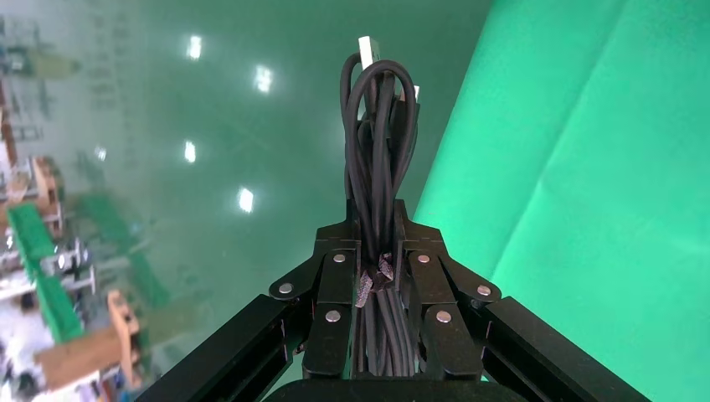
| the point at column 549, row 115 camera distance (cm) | 33.3 |
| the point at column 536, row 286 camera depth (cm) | 36.8 |
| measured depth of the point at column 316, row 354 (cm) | 8.3 |
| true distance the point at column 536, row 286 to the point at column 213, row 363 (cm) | 36.1 |
